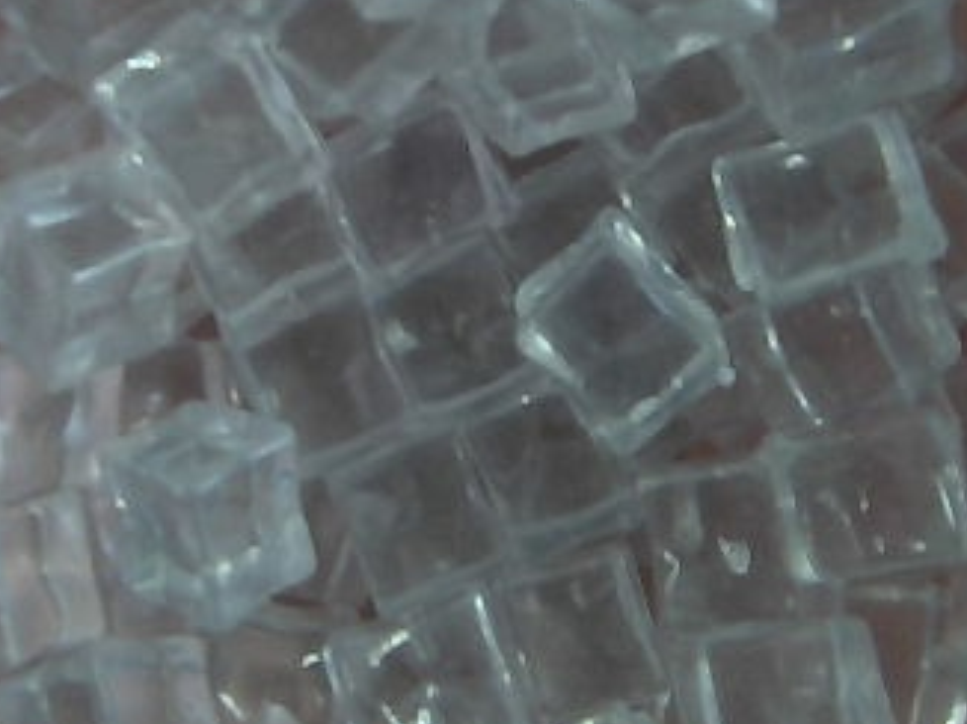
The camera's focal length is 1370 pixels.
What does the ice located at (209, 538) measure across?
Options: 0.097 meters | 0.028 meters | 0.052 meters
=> 0.028 meters
